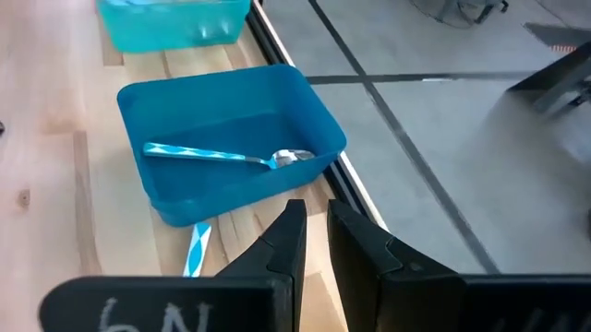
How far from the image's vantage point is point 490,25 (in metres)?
3.00

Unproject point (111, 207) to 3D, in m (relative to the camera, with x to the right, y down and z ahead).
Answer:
(-0.161, 0.039, 0.264)

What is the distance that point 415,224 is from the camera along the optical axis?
137.6 centimetres

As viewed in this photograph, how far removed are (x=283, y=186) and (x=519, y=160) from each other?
209.4cm

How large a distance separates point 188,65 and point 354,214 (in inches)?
14.45

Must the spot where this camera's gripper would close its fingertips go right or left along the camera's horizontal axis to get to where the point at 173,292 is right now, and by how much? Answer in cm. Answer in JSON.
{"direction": "left", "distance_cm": 2.4}

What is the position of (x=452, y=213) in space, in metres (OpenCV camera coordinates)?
(0.778, 0.249, 1.469)

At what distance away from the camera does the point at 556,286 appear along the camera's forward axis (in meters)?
0.03

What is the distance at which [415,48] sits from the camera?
7.618 ft

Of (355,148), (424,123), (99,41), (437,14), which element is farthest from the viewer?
(437,14)

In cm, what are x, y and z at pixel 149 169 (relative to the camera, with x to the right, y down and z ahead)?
(-14.1, 0.6, 29.2)

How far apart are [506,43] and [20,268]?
11.964 feet

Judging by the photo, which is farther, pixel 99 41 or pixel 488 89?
pixel 488 89

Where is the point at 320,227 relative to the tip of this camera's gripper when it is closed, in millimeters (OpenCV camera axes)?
(17, 47, 195)

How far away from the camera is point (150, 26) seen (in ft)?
1.18

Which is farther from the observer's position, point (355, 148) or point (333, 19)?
point (333, 19)

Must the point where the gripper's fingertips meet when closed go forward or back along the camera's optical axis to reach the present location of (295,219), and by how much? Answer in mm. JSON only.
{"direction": "back", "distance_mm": 23}

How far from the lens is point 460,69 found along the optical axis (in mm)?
2326

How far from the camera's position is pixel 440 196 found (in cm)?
151.4

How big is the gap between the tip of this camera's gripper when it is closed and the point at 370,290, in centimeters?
4.7

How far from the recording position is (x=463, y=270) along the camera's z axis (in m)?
1.30

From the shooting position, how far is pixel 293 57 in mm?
1843

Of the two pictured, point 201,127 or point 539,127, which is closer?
point 201,127

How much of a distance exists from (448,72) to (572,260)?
1416mm

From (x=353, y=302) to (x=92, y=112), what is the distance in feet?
1.11

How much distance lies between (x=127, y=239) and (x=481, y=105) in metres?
2.41

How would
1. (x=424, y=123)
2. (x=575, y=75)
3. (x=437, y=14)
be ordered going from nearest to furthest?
(x=424, y=123) → (x=575, y=75) → (x=437, y=14)
